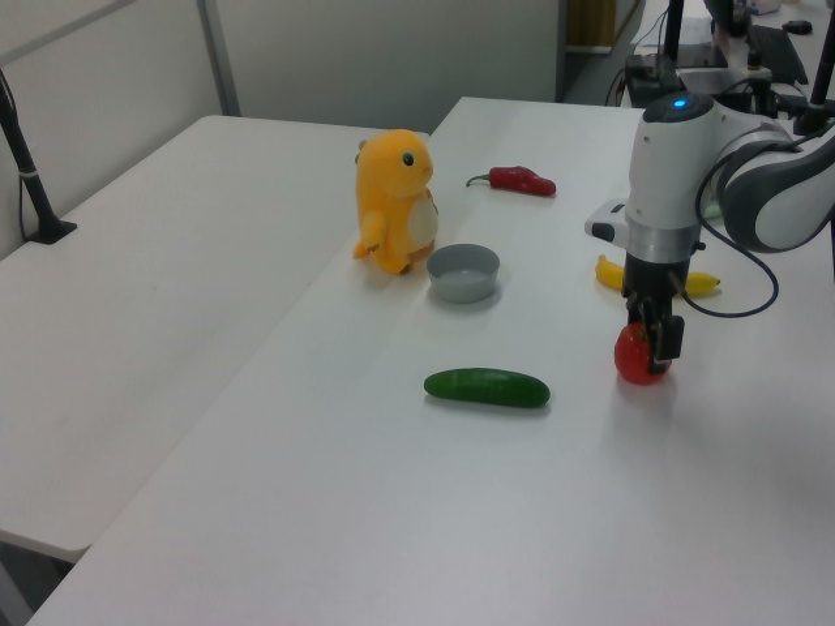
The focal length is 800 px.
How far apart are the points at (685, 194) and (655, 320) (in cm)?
18.4
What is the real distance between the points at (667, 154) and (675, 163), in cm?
1.3
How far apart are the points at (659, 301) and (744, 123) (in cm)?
22.9
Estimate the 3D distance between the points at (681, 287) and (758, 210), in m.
0.192
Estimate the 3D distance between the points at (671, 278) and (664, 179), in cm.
14.0
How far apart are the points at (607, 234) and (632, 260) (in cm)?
4.3
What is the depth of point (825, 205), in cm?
77.8
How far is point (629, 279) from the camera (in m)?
0.973
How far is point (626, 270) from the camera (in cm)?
97.6
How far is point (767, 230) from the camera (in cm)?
78.9
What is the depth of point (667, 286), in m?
0.948
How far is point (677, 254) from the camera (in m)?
0.913
